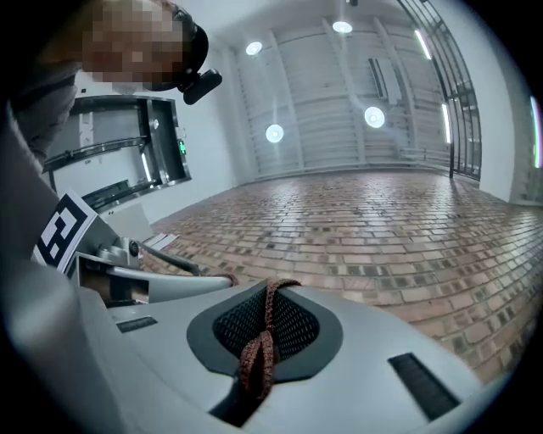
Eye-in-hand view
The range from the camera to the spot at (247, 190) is 2.66 m.
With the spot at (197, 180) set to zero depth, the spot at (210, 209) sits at -1.04 m.
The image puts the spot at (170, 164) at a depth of 2.17 m.
